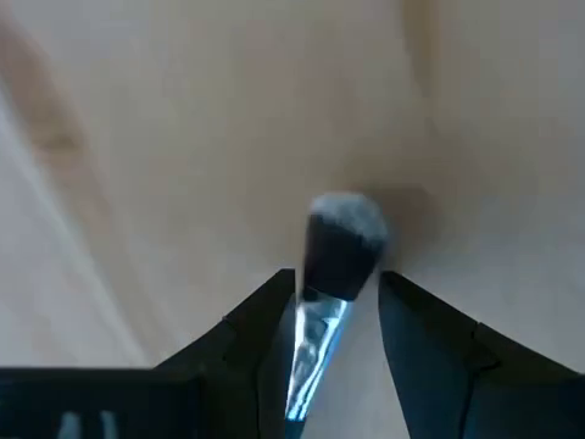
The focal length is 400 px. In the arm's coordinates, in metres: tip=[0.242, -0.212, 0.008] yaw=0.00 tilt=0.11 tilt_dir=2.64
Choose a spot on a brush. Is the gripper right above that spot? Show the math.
Brush: at (334, 244)
Where the gripper would land: (344, 286)
Error right in the picture ≈ -0.003 m
Error up in the picture ≈ 0.013 m
Picture right, in the arm's axes = (cos(yaw), sin(yaw)) = (cos(0.00), sin(0.00)) = (1.000, 0.000)
Picture up, in the arm's axes = (-sin(yaw), cos(yaw)) = (0.000, 1.000)
Move = error right · picture right + error up · picture up = -0.003 · (1.000, 0.000) + 0.013 · (0.000, 1.000) = (-0.003, 0.013) m
Target = tip + move = (0.242, -0.212) + (-0.003, 0.013) = (0.239, -0.199) m
Distance to move = √((-0.003)² + 0.013²) = 0.013 m
Lined up (within 0.02 m)? 0.013 < 0.02, so yes
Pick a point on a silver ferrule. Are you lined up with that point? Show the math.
Silver ferrule: at (319, 329)
Where the gripper would land: (344, 286)
Error right in the picture ≈ -0.007 m
Error up in the picture ≈ -0.015 m
Picture right, in the arm's axes = (cos(yaw), sin(yaw)) = (cos(0.00), sin(0.00)) = (1.000, 0.000)
Picture up, in the arm's axes = (-sin(yaw), cos(yaw)) = (0.000, 1.000)
Move = error right · picture right + error up · picture up = -0.007 · (1.000, 0.000) + (-0.015) · (0.000, 1.000) = (-0.007, -0.015) m
Target = tip + move = (0.242, -0.212) + (-0.007, -0.015) = (0.235, -0.227) m
Distance to move = √((-0.007)² + (-0.015)²) = 0.017 m
Lined up (within 0.02 m)? 0.017 < 0.02, so yes
